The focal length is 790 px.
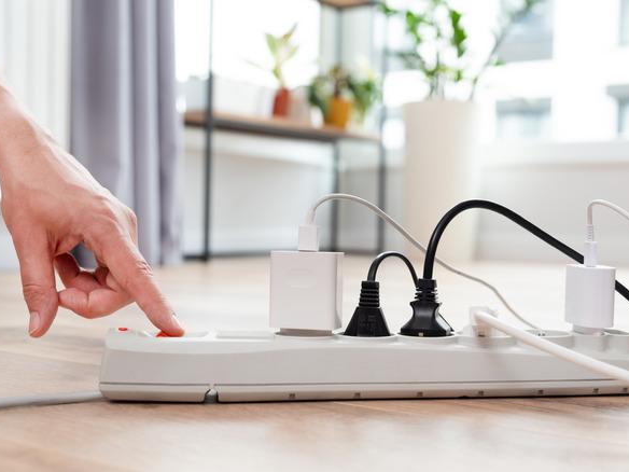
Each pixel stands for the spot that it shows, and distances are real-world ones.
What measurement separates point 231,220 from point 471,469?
9.44ft

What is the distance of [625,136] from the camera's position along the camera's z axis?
11.2ft

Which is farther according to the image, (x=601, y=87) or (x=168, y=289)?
(x=601, y=87)

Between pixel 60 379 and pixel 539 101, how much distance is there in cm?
318

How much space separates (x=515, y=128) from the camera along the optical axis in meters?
3.68

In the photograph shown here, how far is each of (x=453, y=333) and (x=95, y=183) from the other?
349 millimetres

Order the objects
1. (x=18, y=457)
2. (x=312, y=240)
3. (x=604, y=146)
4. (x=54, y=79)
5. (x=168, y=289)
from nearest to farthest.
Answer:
(x=18, y=457) → (x=312, y=240) → (x=168, y=289) → (x=54, y=79) → (x=604, y=146)

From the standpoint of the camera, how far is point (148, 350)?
0.62 metres

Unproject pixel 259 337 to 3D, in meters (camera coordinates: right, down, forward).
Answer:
(-0.04, 0.08, 0.64)

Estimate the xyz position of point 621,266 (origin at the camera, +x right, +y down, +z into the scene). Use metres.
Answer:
(1.19, 0.12, 3.00)

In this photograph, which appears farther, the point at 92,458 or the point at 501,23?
the point at 501,23

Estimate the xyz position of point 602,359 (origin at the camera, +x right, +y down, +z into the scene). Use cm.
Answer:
(24, 10, 64)

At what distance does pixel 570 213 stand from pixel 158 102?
1796mm

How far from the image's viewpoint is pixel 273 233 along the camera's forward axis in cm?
353

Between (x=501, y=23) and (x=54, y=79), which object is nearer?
(x=54, y=79)

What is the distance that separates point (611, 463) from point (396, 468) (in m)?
0.14

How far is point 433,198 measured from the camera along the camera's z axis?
3195mm

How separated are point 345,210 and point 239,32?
1.08m

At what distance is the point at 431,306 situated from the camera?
0.67 meters

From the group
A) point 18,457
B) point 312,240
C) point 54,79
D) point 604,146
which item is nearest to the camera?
point 18,457

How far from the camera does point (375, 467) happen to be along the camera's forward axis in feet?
1.60

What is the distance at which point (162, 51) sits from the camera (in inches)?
99.0

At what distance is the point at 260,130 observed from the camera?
324cm
